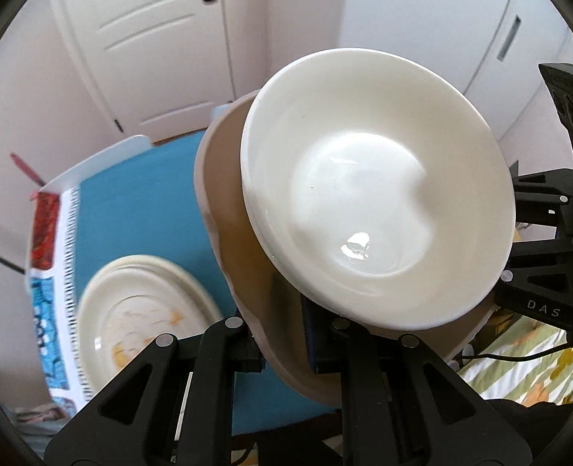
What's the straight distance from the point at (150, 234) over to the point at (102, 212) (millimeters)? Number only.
119

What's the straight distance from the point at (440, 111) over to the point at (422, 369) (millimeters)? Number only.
133

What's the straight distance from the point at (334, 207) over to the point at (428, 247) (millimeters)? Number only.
68

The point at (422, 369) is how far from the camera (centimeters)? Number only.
5.4

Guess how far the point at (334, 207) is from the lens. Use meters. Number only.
0.136

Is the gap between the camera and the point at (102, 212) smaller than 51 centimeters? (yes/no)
Yes.

